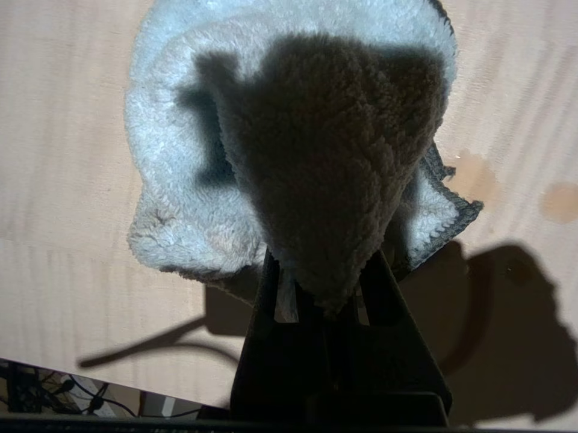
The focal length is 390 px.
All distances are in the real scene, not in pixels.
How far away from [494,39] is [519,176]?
0.189 feet

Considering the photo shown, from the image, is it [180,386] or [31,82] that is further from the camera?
[180,386]

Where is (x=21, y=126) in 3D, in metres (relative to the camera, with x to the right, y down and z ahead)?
(-0.119, -0.040, 0.171)

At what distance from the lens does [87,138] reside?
17.2 centimetres

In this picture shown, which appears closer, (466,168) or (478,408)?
(466,168)

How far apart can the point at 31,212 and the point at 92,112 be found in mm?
58

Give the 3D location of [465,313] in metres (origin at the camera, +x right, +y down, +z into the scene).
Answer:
(0.086, 0.047, 0.189)

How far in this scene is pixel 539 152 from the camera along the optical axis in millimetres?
167

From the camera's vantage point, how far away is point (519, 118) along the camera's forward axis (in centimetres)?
16.3

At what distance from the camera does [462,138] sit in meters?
0.166

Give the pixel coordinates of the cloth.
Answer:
[181, 151]

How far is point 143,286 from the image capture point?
0.188 metres

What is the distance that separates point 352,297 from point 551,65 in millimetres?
138

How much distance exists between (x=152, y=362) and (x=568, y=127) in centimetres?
22.1

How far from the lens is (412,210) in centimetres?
12.4

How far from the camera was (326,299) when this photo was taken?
91 mm

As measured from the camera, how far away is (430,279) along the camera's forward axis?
18.5cm
